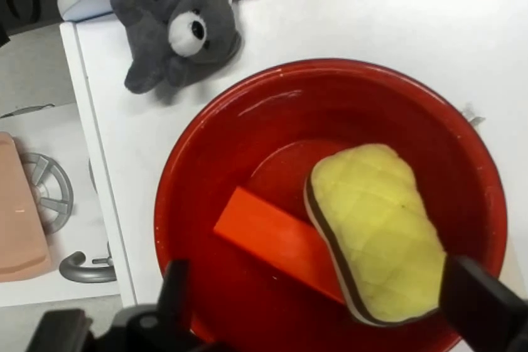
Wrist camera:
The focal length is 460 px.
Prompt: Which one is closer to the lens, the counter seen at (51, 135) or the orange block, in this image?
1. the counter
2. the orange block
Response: 2. the orange block

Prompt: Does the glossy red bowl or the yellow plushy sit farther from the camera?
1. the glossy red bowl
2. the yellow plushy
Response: 1. the glossy red bowl

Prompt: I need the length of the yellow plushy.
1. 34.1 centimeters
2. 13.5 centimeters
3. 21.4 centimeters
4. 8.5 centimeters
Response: 4. 8.5 centimeters

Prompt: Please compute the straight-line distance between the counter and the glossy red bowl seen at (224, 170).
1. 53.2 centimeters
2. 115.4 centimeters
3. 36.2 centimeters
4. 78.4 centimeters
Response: 1. 53.2 centimeters

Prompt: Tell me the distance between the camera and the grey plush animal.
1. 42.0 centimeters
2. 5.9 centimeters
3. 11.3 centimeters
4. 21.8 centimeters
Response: 4. 21.8 centimeters

